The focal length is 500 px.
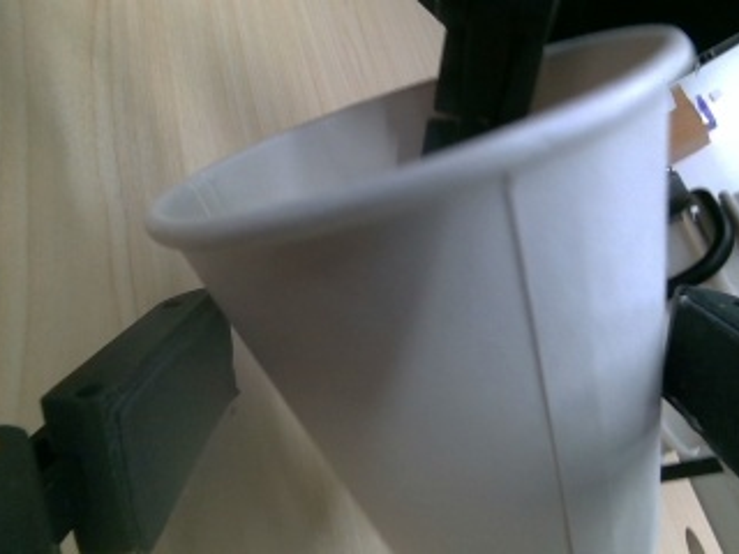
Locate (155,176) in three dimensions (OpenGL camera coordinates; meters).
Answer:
(-0.068, 0.032, -0.166)

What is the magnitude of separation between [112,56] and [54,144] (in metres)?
0.05

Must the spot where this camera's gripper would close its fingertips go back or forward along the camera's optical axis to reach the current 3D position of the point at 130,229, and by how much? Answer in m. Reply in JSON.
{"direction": "forward", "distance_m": 0.039}

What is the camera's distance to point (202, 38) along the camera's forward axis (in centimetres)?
21.5

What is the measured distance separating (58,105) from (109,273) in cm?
5.5

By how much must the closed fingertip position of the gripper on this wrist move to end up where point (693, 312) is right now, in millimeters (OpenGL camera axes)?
(37, 1, 33)

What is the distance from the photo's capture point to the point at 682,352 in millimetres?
82

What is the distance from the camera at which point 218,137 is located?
19.5cm

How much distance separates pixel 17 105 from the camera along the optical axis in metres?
0.14

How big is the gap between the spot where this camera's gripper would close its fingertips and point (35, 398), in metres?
0.09

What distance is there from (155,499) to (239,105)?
0.582 feet

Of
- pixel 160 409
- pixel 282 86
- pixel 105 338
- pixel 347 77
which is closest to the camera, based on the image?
pixel 160 409

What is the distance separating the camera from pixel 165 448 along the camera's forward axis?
72mm

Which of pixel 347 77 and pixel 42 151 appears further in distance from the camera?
pixel 347 77

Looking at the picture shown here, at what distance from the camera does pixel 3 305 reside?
0.390 ft

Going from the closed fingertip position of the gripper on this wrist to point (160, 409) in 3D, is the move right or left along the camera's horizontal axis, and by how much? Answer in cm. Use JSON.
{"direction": "left", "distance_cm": 4.5}

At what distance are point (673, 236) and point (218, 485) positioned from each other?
0.17m

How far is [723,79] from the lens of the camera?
149.64 inches

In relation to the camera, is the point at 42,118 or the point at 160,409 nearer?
the point at 160,409

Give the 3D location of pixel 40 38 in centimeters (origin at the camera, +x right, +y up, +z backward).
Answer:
(-9.9, 7.3, -15.8)

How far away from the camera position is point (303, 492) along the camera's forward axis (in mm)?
150

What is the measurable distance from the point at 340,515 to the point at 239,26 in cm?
21.7

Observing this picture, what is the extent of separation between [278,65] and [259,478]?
0.19 meters

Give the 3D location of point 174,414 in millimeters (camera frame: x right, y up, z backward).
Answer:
(-28, -20, -75)

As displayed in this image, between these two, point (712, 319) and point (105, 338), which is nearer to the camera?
point (712, 319)

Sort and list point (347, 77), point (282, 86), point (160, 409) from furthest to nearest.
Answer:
point (347, 77) > point (282, 86) > point (160, 409)

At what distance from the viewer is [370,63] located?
33.6 centimetres
